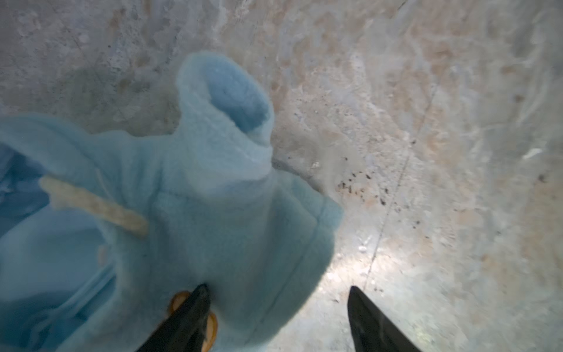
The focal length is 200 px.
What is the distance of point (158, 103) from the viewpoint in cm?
11.6

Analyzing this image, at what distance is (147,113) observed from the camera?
117 mm

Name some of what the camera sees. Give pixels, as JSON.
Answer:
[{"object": "light blue fleece garment", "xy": [188, 207]}]

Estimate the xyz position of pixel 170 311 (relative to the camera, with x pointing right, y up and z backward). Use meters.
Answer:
(-0.047, -0.053, -0.086)

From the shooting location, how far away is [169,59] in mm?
114

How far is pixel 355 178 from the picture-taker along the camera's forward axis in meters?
0.122

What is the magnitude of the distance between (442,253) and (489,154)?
0.209 feet

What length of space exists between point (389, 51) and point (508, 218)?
12.3cm

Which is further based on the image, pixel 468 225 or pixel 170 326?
pixel 468 225

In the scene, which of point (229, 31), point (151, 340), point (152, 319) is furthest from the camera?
point (229, 31)

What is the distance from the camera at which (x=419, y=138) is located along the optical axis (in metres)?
0.119

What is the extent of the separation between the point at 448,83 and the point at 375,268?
4.47 inches

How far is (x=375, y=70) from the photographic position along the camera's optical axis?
115 millimetres

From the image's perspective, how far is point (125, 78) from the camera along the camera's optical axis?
0.115m

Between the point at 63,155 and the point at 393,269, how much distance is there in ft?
0.576

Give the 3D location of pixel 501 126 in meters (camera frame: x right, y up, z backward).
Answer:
(0.135, 0.031, -0.119)

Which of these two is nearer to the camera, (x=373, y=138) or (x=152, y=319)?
(x=152, y=319)

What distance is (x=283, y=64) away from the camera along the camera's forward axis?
0.115 meters
